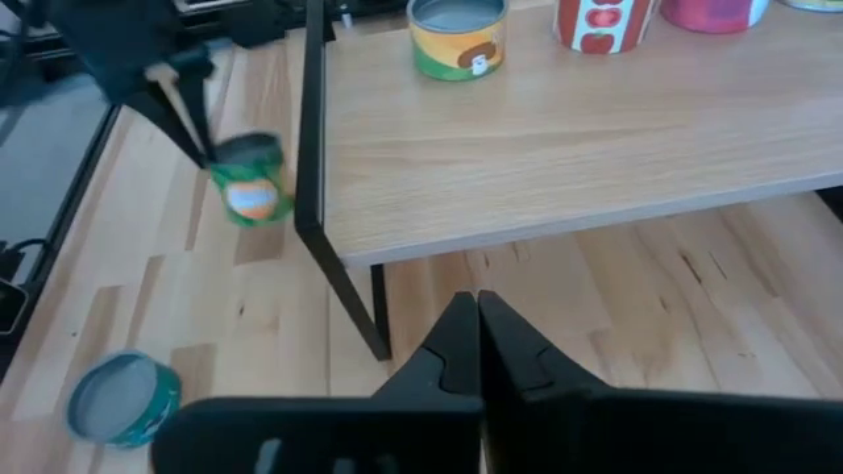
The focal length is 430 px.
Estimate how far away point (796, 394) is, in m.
0.29
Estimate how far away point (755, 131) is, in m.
0.24
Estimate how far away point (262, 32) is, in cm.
31.2
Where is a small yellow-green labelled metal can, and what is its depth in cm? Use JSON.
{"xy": [457, 32], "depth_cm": 25.6}
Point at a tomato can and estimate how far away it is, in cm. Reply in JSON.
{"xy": [598, 25], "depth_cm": 26.9}
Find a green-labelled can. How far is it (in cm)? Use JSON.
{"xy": [124, 400], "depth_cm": 30.3}
